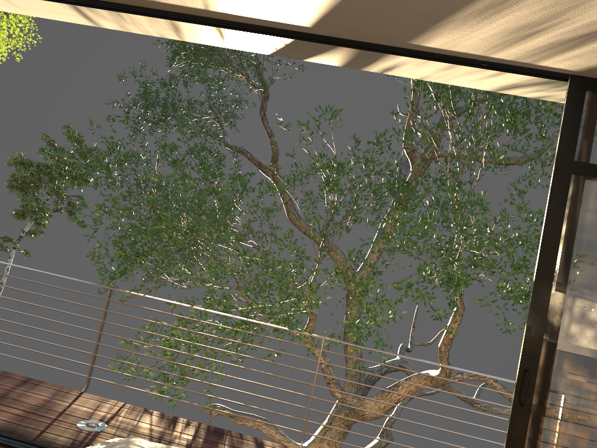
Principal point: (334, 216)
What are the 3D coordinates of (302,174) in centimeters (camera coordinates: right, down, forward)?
(-42, -54, 665)

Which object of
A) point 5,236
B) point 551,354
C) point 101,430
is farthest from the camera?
point 5,236

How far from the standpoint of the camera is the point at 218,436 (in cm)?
345

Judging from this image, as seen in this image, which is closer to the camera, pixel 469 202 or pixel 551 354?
pixel 551 354

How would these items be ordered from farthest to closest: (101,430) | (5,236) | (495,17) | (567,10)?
1. (5,236)
2. (101,430)
3. (495,17)
4. (567,10)

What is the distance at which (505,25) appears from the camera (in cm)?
210

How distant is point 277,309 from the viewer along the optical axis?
20.3ft

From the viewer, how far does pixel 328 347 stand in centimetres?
648

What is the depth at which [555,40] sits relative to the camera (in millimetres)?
2152

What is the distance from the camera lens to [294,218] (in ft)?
37.6

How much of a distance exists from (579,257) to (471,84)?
1.36m

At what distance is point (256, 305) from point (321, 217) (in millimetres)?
1755

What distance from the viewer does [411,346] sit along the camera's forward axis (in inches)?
562

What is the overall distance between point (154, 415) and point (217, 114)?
373 inches

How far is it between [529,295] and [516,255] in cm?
132

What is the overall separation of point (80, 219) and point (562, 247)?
2221cm

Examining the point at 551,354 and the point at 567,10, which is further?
the point at 551,354

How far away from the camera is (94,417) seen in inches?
131

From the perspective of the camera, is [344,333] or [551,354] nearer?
[551,354]

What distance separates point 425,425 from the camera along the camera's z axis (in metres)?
3.52

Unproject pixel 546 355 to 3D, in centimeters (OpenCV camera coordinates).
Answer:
(102, 67, 248)

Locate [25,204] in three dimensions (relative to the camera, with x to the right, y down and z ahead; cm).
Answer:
(-1267, -48, 2111)

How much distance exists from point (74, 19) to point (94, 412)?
2.73 m
